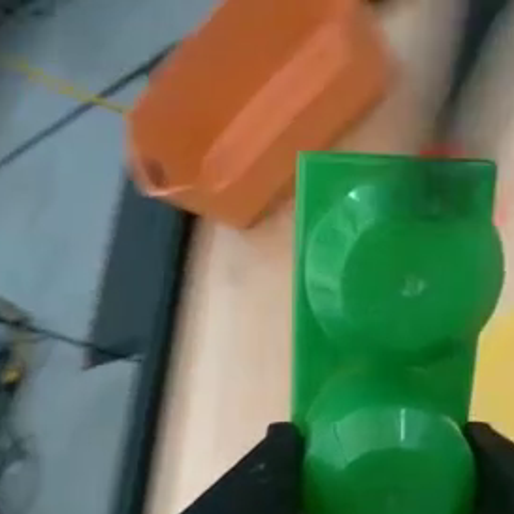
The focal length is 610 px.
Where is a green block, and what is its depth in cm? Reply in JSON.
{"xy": [398, 243], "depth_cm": 8.3}
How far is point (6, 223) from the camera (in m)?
3.28
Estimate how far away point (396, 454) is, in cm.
8.4
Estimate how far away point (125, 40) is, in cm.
315.8
